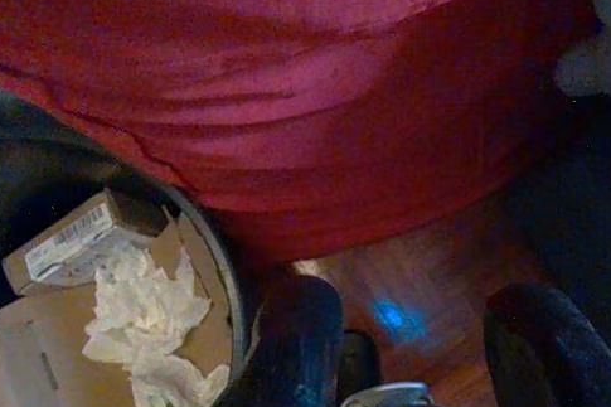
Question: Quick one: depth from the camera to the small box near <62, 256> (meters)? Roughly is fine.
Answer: around 0.46 meters

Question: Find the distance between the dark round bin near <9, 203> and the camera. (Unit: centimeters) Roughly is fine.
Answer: around 42 centimeters

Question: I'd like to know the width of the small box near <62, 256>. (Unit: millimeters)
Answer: around 52 millimeters

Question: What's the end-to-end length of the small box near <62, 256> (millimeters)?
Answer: around 147 millimeters

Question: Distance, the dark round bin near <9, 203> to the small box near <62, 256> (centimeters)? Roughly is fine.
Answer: around 6 centimeters

